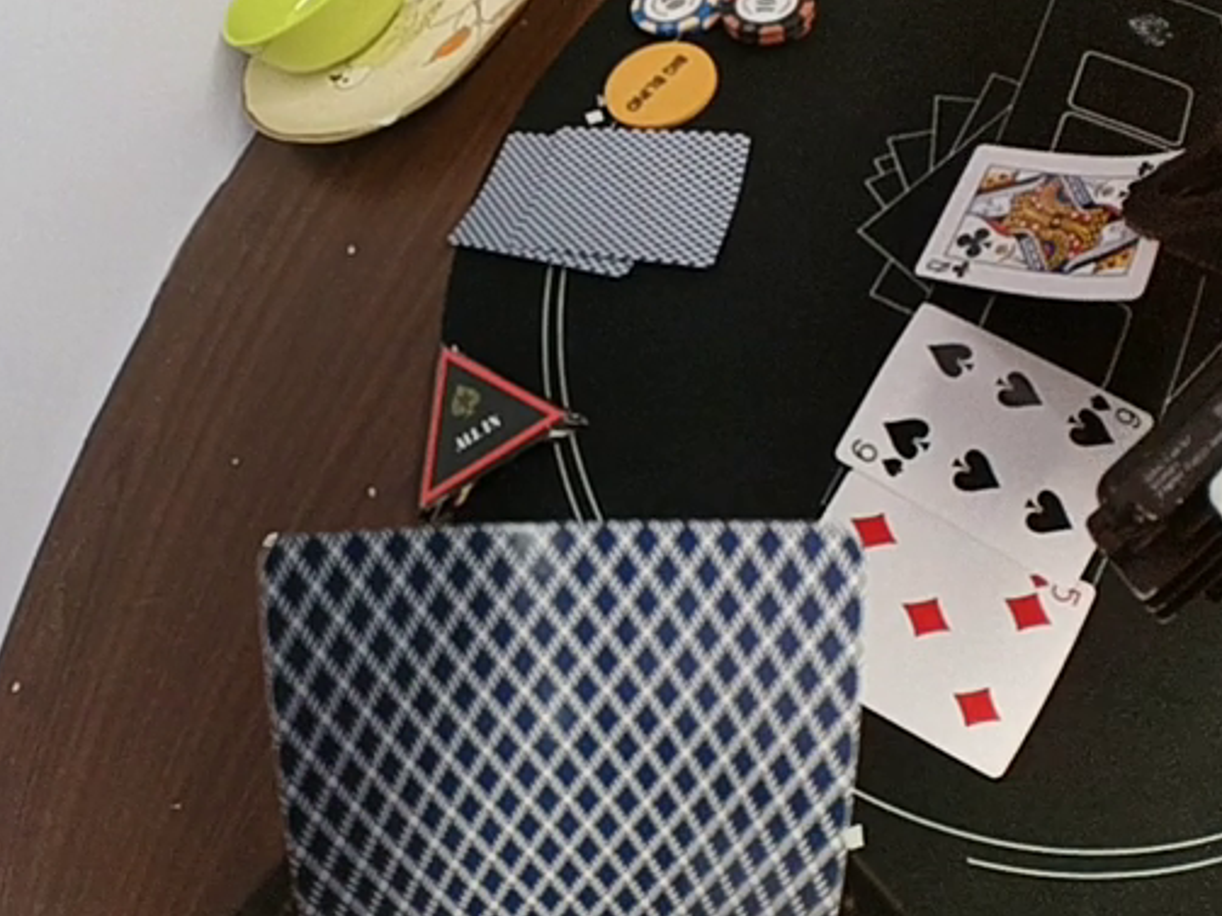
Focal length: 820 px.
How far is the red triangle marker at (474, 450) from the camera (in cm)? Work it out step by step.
Real size ~ 5.1 cm
Endpoints: (443, 509), (511, 383)
Size in the image = sqrt((511 - 443)**2 + (509 - 383)**2) = 143 px
Depth = focal length * real size / size in the image = 820 * 5.1 / 143 = 29.2 cm
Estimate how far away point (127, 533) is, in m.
0.372
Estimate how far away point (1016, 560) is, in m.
0.210
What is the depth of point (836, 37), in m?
0.296
